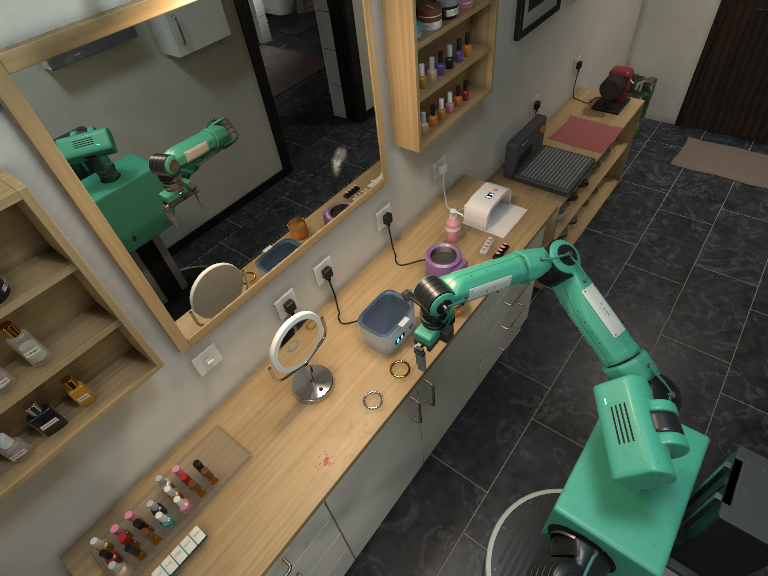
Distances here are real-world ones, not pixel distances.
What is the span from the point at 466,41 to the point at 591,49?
1.72 meters

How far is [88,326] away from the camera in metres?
0.96

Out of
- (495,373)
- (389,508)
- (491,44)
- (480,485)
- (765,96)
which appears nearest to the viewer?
(491,44)

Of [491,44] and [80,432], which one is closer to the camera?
[80,432]

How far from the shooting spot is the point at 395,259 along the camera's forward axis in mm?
1838

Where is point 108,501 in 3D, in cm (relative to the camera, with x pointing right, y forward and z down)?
(-74.3, 127.6, 57.6)

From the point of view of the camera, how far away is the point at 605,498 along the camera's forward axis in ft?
3.03

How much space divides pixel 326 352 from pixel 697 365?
6.115 feet

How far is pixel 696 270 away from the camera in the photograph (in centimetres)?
270.2

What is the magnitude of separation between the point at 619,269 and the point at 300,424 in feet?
7.14

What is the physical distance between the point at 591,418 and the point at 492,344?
581 mm

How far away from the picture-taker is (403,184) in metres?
1.82

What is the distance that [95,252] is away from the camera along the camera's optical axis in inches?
38.44

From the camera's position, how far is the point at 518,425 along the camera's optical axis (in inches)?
85.67

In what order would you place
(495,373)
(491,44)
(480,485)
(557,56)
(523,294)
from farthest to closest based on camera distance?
1. (557,56)
2. (495,373)
3. (523,294)
4. (480,485)
5. (491,44)

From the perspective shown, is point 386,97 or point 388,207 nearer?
point 386,97

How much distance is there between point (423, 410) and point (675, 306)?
1.69 metres

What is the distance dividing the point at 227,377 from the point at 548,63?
7.267ft

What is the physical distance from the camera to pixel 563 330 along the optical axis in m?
2.51

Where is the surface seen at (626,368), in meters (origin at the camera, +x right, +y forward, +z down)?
(0.577, 1.126, 0.191)

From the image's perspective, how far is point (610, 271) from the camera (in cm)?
276.0

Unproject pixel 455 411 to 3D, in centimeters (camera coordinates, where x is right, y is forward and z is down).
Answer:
(31.3, 207.0, 54.0)

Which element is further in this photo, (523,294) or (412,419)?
(523,294)
